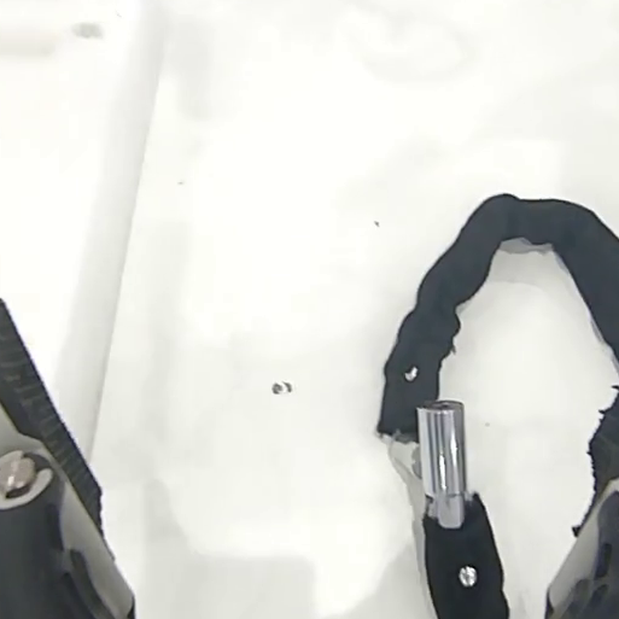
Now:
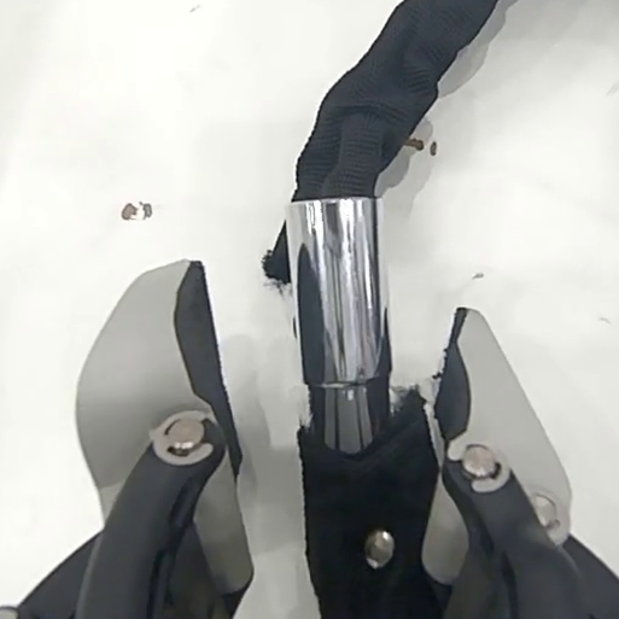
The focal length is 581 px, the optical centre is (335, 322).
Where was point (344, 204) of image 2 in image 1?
[448, 409]
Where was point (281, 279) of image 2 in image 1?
[388, 433]
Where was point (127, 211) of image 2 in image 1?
[275, 388]
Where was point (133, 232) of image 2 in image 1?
[281, 402]
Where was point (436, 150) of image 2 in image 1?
[455, 350]
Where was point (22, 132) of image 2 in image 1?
[188, 332]
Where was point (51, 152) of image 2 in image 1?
[213, 347]
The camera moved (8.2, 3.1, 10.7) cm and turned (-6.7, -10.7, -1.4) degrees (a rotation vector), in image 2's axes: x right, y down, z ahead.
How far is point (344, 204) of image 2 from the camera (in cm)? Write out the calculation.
Same point in image 1: (448, 409)
Lens distortion: small
Corrected for the turn = (448, 409) rotated by (6.7, 10.7, 1.4) degrees = (563, 347)
Shift in x = 563 − 344 = 219 px
Pixels from centre = 563 − 335 = 228 px
Depth = (focal length × move right − pixels from centre × move ahead) ÷ shift = (581 × 8.2 − 228 × 10.7) ÷ 219 = (4764.2 − 2439.6) ÷ 219 = 2324.6 ÷ 219 = 10.6 cm
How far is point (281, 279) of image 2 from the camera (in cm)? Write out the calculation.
Same point in image 1: (388, 433)
Lens distortion: small
Corrected for the turn = (388, 433) rotated by (6.7, 10.7, 1.4) degrees = (497, 369)
Shift in x = 497 − 281 = 216 px
Pixels from centre = 497 − 335 = 162 px
Depth = (focal length × move right − pixels from centre × move ahead) ÷ shift = (581 × 8.2 − 162 × 10.7) ÷ 216 = (4764.2 − 1733.4) ÷ 216 = 3030.8 ÷ 216 = 14.0 cm
